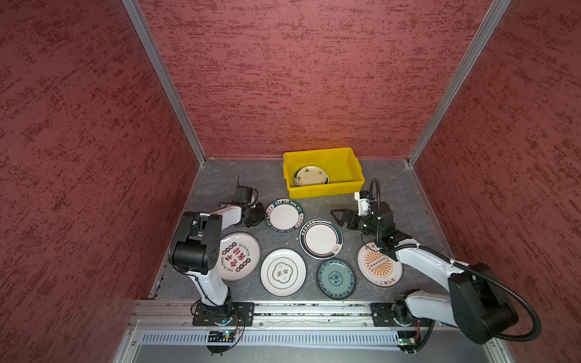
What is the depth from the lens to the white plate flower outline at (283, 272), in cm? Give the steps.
Edge pixels: (260, 272), (306, 272)
Physical size ≈ 17.8 cm
Size in the image = 306 - 260 = 46 px
Focal length ≈ 220 px
Depth = focal length * physical size / size in the image = 220 * 17.8 / 46 = 85.1 cm
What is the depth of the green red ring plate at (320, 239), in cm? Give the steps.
Edge pixels: (305, 224), (336, 254)
Physical size ≈ 17.8 cm
Size in the image = sqrt((336 - 305)^2 + (254 - 224)^2) = 43 px
Depth = focal length * physical size / size in the image = 220 * 17.8 / 43 = 91.1 cm
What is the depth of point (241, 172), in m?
1.196
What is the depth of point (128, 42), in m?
0.732
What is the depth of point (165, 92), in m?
0.942
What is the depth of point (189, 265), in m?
0.491
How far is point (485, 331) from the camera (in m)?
0.407
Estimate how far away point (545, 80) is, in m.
0.607
